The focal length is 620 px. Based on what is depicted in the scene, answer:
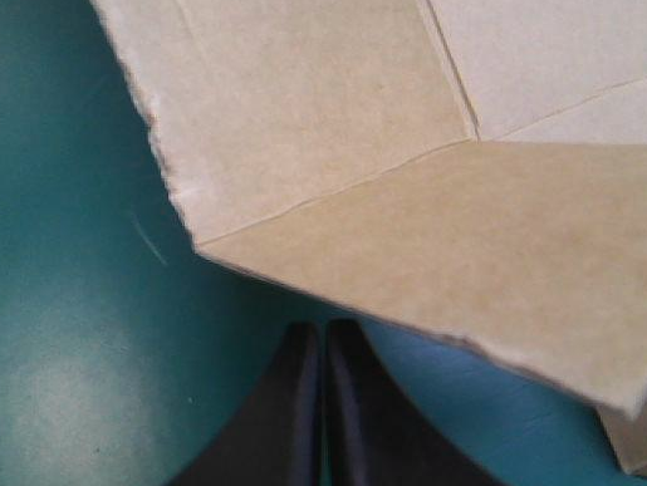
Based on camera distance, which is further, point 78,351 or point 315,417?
point 78,351

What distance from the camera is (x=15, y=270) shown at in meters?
0.18

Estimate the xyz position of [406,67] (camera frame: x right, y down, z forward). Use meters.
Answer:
(0.025, -0.052, 0.182)

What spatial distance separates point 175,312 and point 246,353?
0.02 m

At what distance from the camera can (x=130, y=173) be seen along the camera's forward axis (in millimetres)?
186

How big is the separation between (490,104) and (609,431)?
0.10 meters

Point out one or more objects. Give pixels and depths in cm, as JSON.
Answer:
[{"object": "teal-green cover", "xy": [40, 398], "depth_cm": 18.3}]

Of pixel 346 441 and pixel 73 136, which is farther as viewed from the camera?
pixel 73 136

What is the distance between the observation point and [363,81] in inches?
7.06

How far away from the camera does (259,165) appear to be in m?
0.17

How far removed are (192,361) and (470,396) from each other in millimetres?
81

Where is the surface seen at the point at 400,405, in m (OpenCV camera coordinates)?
(0.011, 0.022, 0.087)

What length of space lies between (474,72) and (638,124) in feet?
0.17

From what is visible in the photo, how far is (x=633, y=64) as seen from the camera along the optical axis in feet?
0.62

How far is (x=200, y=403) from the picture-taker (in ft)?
0.60

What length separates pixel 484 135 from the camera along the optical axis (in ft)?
0.61

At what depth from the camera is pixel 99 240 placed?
0.18m
